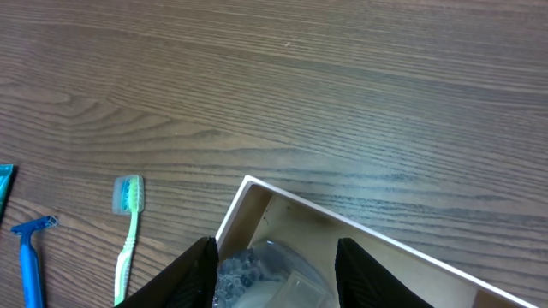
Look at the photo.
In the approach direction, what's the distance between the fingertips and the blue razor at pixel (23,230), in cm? 14.0 centimeters
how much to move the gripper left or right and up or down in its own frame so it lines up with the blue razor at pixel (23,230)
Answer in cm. left by 24.4 centimeters / down by 11.1 centimeters
